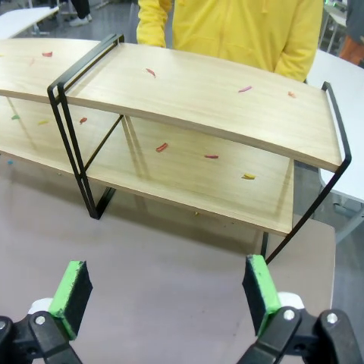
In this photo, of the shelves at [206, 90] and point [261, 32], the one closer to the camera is the shelves at [206, 90].
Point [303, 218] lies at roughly 0.413 m from the camera.
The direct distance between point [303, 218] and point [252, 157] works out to 0.192 m.
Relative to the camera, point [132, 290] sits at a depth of 0.528 m.
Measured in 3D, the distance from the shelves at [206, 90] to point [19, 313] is 0.562 m.
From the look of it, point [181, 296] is 0.531 m from the camera.
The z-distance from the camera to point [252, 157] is 0.562 m.
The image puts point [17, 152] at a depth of 0.520 m.
